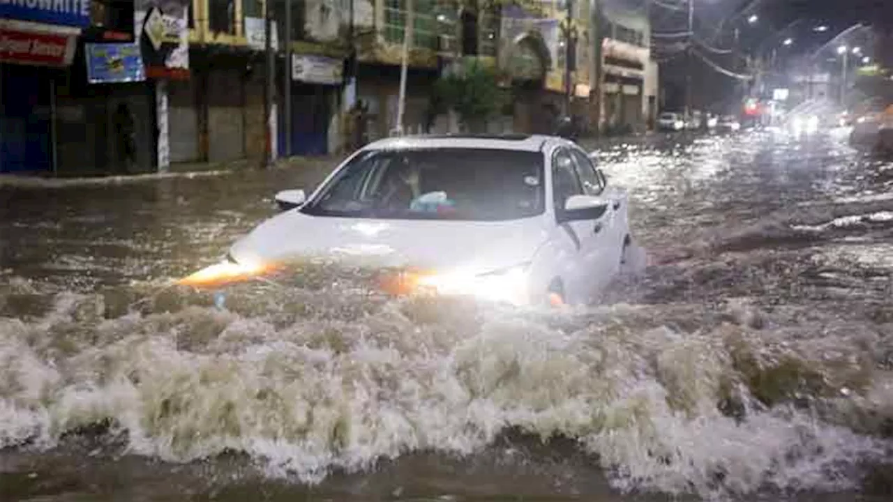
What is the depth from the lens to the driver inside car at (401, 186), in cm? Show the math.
Opposite edges: (408, 157), (408, 208)
Actual span across the line of sight ≈ 35.1 cm
Span in pixels = 208 - 157 = 51 px
Focal length ≈ 1060 px
Depth = focal length * actual span / span in pixels = 1060 * 35.1 / 51 = 729.5 cm
